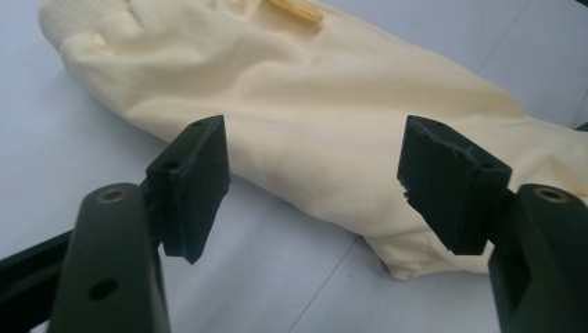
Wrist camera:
the surface at <516, 92>–the surface at <483, 278> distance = 0.185 metres
point-to-point distance the surface at <398, 27>–the surface at <508, 203> = 0.253 metres
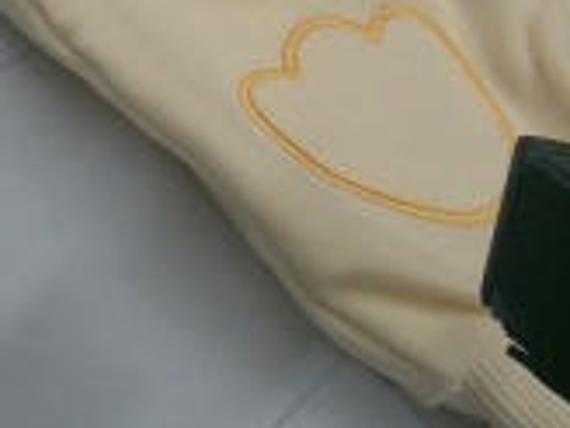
the surface at <206, 113>–the surface at <81, 367> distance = 0.051 metres
point-to-point distance the surface at <123, 238>–the surface at <130, 88> = 0.030 metres
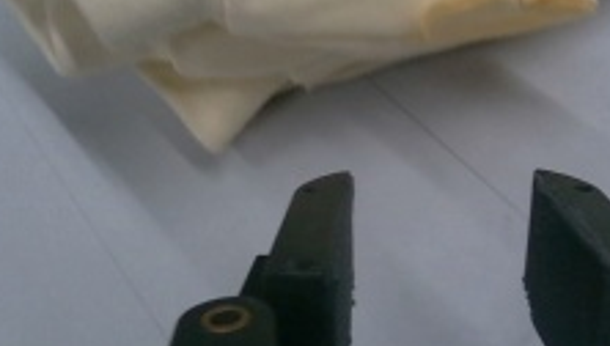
the surface at <229, 199>–the surface at <375, 91> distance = 0.056 metres
point-to-point distance the surface at <138, 341>–the surface at <476, 179> = 0.103 metres
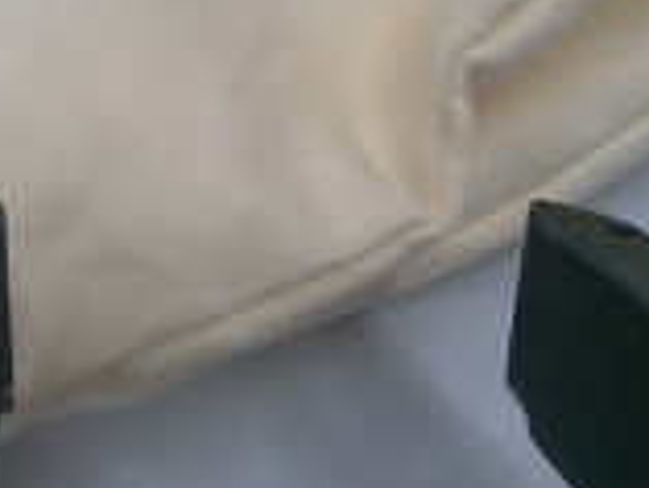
the surface at <353, 436>–the surface at <167, 324> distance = 0.035 metres
point-to-point distance the surface at <465, 217>–the surface at <481, 366> = 0.024 metres
